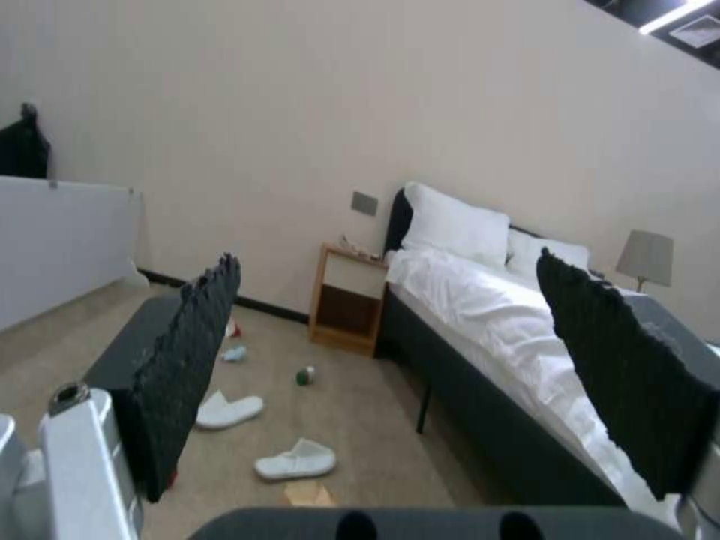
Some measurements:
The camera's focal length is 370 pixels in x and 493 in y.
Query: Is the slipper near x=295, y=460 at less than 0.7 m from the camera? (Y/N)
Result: N
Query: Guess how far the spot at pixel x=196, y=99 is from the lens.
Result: It's 2.23 m away.
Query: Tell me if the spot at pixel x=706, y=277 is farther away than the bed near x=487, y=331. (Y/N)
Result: Y
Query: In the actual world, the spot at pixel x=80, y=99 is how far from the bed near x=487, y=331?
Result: roughly 2.42 m
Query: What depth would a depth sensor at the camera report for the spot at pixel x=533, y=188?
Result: It's about 2.68 m away.
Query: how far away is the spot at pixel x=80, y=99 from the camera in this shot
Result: I'd estimate 2.12 m.
